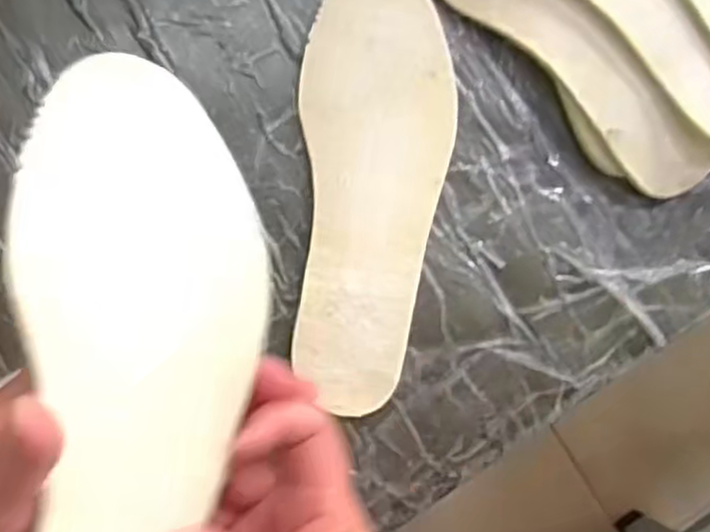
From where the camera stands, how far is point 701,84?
17.67 inches

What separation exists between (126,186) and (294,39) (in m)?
0.21

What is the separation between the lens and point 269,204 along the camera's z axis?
0.43m

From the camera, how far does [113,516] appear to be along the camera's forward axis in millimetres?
251

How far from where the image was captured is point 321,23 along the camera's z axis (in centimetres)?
43.9

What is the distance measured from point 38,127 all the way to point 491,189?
26.9 centimetres

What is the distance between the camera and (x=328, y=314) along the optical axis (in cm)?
42.3

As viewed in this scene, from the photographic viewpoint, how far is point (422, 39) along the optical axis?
44.6cm

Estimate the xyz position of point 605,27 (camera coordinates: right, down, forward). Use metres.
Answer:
(0.138, -0.135, 0.442)

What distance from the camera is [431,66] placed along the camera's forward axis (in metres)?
0.45

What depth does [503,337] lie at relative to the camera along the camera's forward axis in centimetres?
44.2

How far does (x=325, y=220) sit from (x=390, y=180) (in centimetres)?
4.4

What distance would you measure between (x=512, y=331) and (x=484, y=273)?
0.04 meters

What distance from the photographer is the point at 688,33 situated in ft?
1.47

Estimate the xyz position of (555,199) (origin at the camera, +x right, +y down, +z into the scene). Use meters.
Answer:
(0.115, -0.039, 0.458)

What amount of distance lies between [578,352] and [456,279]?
81 millimetres

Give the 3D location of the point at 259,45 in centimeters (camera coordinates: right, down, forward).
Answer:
(-5.9, -13.0, 43.7)
